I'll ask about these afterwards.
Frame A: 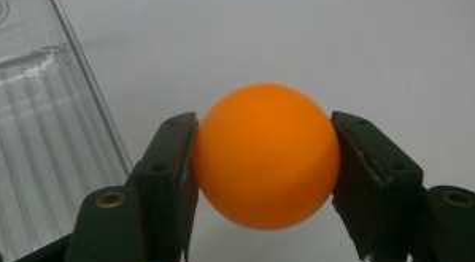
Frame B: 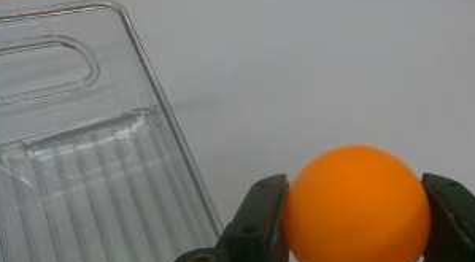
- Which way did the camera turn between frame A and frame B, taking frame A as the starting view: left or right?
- left
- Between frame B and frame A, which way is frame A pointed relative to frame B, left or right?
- right
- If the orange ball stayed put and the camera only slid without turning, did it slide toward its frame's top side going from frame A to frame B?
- yes
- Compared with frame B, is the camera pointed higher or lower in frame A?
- lower
